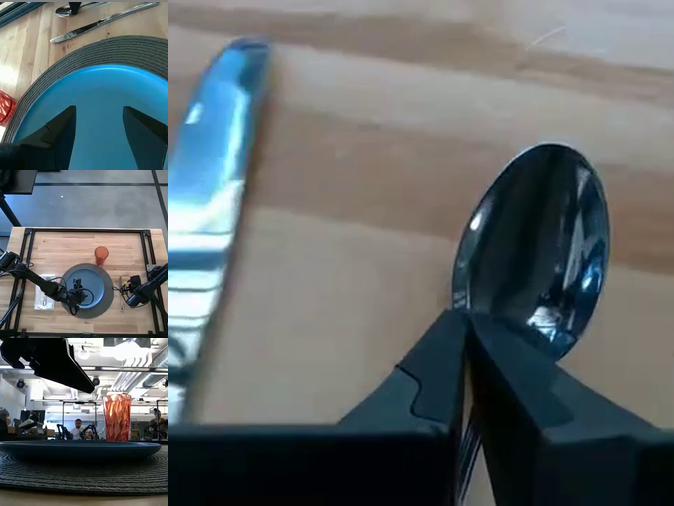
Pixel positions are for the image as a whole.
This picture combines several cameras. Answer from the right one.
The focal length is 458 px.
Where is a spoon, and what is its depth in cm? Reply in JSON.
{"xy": [539, 267], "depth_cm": 10.5}
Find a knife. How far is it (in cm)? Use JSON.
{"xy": [186, 267], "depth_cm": 10.9}
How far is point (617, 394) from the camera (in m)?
0.109
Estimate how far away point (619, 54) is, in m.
0.114
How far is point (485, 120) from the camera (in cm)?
11.3
